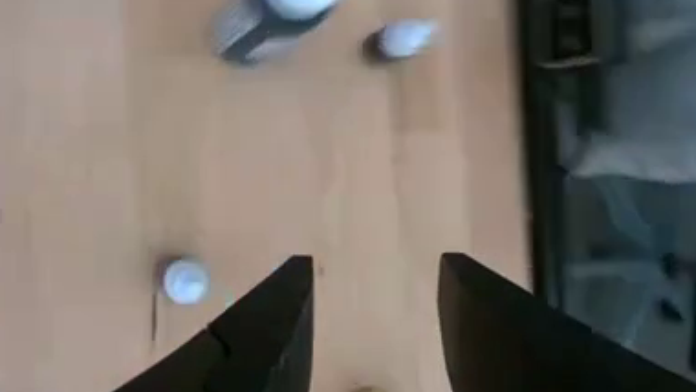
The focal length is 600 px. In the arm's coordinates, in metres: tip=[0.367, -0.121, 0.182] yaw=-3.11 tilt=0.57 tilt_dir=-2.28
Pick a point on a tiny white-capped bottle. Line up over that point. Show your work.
Tiny white-capped bottle: at (185, 281)
Where the gripper would land: (168, 241)
Offset right in the picture ≈ 0.002 m
Offset up in the picture ≈ -0.015 m
Picture right, in the arm's axes = (cos(yaw), sin(yaw)) = (cos(-3.11), sin(-3.11)) = (-1.000, -0.032)
Picture up, in the arm's axes = (-sin(yaw), cos(yaw)) = (0.032, -1.000)
Move = offset right * picture right + offset up * picture up = 0.002 * (-1.000, -0.032) + (-0.015) * (0.032, -1.000) = (-0.002, 0.015) m
Target = tip + move = (0.367, -0.121) + (-0.002, 0.015) = (0.365, -0.106) m
Length of the move = sqrt((-0.002)^2 + 0.015^2) = 0.015 m
Lined up before moving (within 0.02 m)? 0.015 < 0.02, so yes
